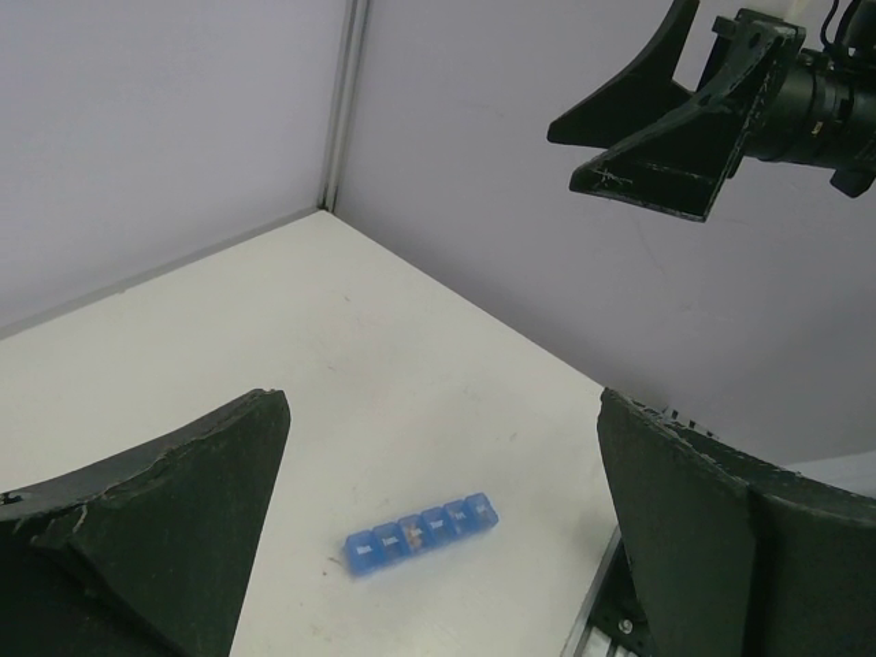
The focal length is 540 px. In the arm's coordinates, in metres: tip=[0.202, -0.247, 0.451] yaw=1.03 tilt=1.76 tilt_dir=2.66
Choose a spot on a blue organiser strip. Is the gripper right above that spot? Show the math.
Blue organiser strip: pixel (375, 548)
Going straight down, the gripper lands: below the image
Gap right in the image ~ 0.040 m
Gap up in the image ~ 0.177 m
Image right, in the arm's axes = (cos(yaw), sin(yaw)) = (cos(1.03), sin(1.03)) = (0.515, 0.857)
Image up, in the arm's axes = (-sin(yaw), cos(yaw)) = (-0.857, 0.515)
Move = gap right * image right + gap up * image up = 0.040 * (0.515, 0.857) + 0.177 * (-0.857, 0.515) = (-0.131, 0.125) m
Target = tip + move = (0.202, -0.247) + (-0.131, 0.125) = (0.071, -0.122) m
Distance to move = sqrt((-0.131)**2 + 0.125**2) = 0.181 m
Lined up (within 0.02 m)? 0.181 >= 0.02, so no
